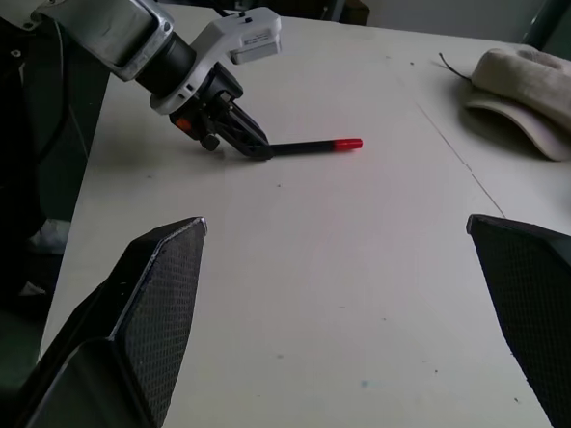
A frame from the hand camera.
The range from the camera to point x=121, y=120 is 38.1 centimeters.
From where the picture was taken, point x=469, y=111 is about 52.4 centimeters away.
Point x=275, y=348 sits 24.0 centimeters from the camera.
